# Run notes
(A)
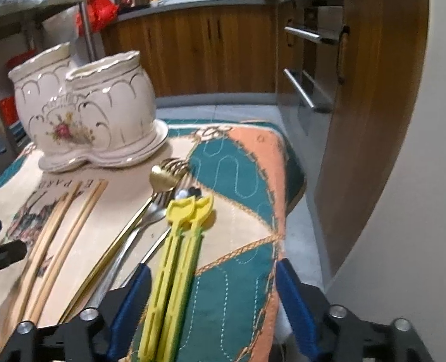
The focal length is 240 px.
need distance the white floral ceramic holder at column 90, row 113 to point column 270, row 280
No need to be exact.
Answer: 20 centimetres
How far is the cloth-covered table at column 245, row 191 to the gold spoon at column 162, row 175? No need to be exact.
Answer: 7 centimetres
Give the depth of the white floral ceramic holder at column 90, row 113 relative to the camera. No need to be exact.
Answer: 19 centimetres
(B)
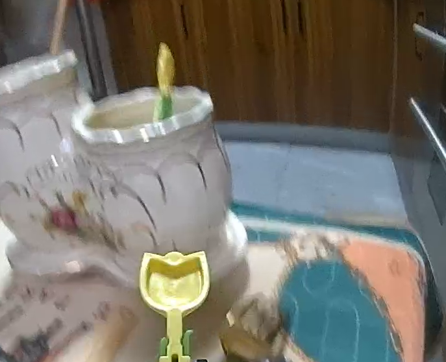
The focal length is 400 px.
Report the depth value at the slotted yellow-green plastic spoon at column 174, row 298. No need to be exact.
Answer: 13 centimetres
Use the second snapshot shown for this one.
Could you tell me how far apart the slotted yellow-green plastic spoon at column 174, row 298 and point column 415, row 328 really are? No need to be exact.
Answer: 17 centimetres
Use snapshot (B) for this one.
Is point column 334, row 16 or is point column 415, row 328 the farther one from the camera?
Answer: point column 334, row 16
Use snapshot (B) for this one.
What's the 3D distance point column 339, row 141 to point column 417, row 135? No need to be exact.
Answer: 58 centimetres
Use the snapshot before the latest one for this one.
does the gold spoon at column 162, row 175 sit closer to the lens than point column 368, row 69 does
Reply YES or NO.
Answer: YES
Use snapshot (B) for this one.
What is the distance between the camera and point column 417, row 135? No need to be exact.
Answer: 110 centimetres
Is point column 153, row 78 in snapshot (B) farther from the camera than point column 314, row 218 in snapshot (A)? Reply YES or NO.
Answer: YES
